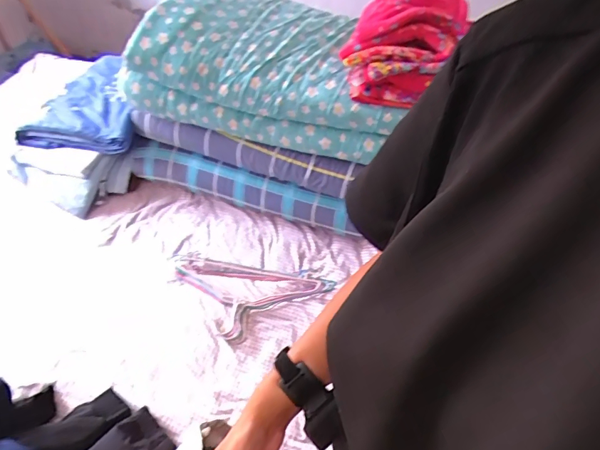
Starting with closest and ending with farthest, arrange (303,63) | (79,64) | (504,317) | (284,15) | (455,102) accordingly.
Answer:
(504,317) → (455,102) → (303,63) → (284,15) → (79,64)

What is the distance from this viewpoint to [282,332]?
1046 mm

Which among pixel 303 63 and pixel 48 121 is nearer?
pixel 303 63

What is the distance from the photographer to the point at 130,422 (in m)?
0.858

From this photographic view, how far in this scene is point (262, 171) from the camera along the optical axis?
117.8cm

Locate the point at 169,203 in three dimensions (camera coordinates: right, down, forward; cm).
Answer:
(-42.1, -7.0, 133.9)

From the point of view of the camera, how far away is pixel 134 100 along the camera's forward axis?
1147 mm

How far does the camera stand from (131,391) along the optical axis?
3.084 ft

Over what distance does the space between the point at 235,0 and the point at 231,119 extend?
343 mm

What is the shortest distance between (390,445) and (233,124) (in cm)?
93.2

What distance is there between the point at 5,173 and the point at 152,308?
74.8 centimetres

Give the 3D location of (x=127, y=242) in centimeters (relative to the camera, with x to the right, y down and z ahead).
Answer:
(-50.0, 5.1, 120.9)

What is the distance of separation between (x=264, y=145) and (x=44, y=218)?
769mm

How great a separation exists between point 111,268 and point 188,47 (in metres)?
0.626

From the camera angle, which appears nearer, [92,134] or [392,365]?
[392,365]

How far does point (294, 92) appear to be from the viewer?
3.164 ft

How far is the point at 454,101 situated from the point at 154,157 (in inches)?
46.36

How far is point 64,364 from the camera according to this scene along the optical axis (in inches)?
39.03

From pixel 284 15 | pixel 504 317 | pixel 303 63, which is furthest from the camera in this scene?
pixel 284 15

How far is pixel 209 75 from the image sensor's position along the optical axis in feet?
3.285

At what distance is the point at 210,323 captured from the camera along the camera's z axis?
104.7 cm

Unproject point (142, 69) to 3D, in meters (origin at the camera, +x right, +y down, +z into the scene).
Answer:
(-0.390, -0.386, 1.033)

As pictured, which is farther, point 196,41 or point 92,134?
point 92,134
